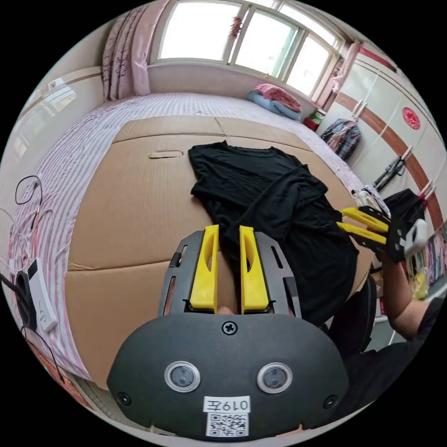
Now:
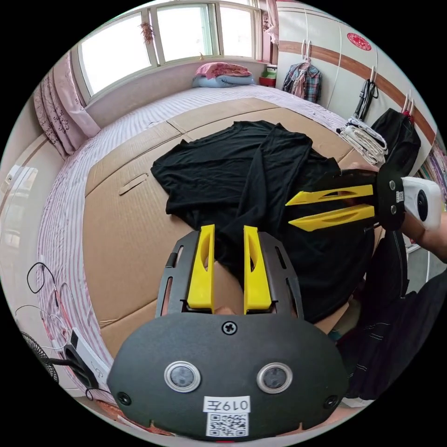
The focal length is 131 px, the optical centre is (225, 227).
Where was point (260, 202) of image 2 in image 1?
[272, 220]
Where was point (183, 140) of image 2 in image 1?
[224, 141]
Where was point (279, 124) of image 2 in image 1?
[306, 165]
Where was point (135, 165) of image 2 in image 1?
[174, 140]
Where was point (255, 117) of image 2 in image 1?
[289, 150]
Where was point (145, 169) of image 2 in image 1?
[182, 148]
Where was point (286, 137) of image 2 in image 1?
[306, 177]
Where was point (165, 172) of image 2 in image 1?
[201, 159]
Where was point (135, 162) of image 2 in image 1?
[174, 137]
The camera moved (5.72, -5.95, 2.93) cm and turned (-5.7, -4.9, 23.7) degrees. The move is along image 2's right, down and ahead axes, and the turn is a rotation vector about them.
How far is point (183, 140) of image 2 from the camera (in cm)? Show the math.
Match in image 1: (224, 141)
Lens distortion: too large to triangulate
Depth ≈ 52.9 cm
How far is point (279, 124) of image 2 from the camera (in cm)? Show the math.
Match in image 1: (306, 165)
Lens distortion: too large to triangulate
Depth ≈ 57.6 cm
